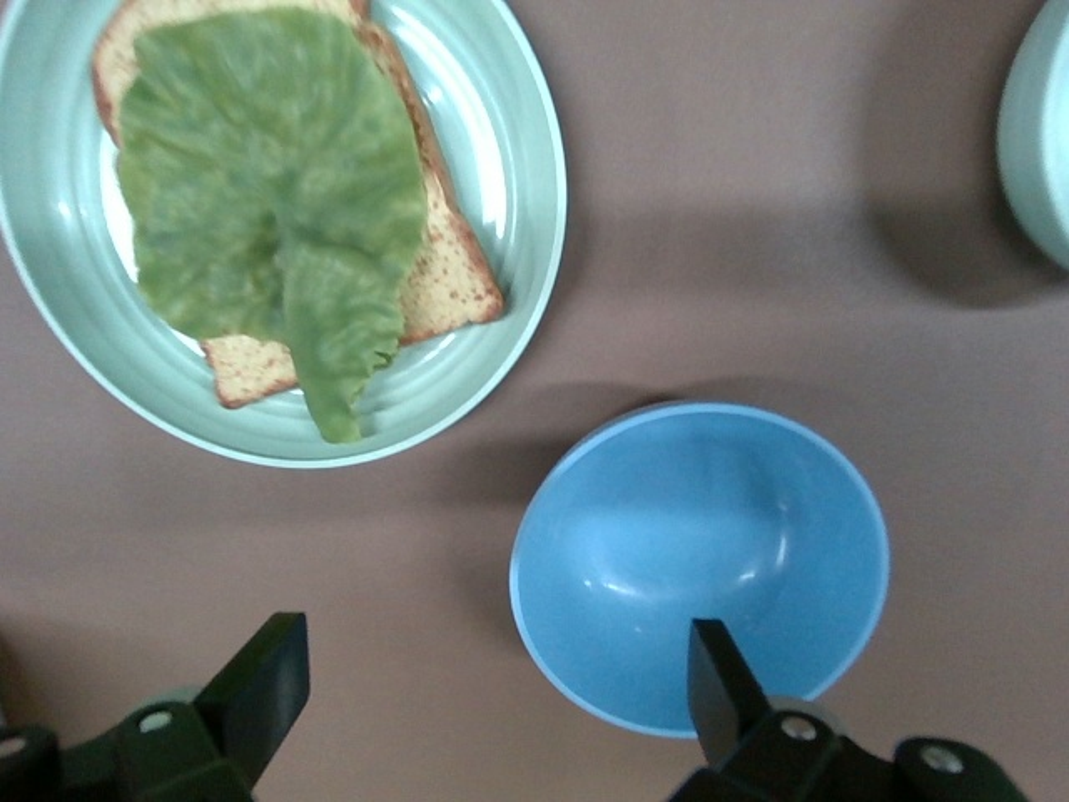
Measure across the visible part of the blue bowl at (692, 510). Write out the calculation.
Actual span ≈ 13.3 cm
Edge pixels: (517, 620), (877, 507)
Span in the image = √((877 − 517)² + (620 − 507)²) = 377 px
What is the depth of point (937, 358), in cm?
26.5
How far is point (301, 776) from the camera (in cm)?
32.7
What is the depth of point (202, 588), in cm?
29.7
